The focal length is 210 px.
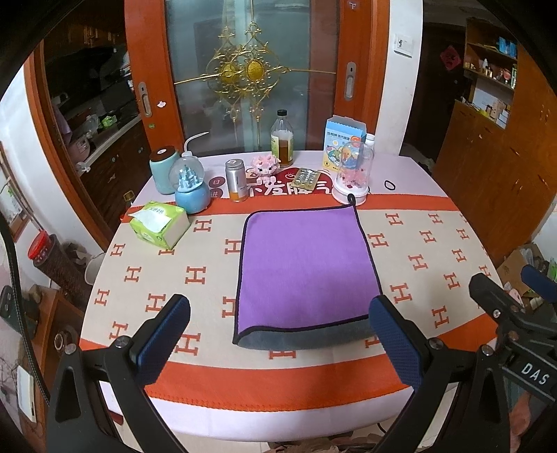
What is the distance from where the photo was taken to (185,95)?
628 millimetres

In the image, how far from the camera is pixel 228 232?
51.3 centimetres

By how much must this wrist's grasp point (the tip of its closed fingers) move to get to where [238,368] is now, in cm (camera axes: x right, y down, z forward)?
(-6.4, 18.7, 17.8)

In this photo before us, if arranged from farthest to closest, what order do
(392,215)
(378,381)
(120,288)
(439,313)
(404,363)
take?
(392,215) > (120,288) > (439,313) > (378,381) > (404,363)

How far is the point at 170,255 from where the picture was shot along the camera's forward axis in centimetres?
46.6

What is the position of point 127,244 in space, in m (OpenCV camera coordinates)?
(-0.417, 0.022, 0.490)

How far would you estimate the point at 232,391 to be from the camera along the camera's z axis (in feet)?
0.915

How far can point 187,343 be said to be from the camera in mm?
332

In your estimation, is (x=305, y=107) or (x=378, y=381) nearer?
(x=378, y=381)

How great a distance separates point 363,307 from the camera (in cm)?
37.6

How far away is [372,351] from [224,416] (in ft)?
0.920

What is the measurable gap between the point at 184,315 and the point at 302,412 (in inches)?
11.71

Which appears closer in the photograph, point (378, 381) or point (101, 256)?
point (378, 381)

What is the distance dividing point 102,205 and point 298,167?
1347mm

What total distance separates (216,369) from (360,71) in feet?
3.195

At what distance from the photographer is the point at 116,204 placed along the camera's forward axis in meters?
1.283

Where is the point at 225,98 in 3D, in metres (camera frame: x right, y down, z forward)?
(-0.197, -0.516, 0.671)

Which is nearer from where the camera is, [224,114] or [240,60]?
[240,60]

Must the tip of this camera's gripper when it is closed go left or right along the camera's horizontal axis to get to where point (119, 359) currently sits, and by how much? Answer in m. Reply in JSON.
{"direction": "left", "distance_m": 0.059}

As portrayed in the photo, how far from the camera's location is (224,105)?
69.1 cm

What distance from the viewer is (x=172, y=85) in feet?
1.872

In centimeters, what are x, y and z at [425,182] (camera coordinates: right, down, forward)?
(59.3, -21.5, 68.7)

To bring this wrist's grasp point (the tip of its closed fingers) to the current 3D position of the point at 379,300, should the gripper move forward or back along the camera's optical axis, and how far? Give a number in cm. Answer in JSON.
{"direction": "back", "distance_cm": 3.0}

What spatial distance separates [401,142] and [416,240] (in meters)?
0.566

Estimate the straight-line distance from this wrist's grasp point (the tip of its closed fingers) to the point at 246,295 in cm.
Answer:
28.6

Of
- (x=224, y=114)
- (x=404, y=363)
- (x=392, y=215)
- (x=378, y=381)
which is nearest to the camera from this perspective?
(x=404, y=363)

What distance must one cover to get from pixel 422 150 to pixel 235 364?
11.330 ft
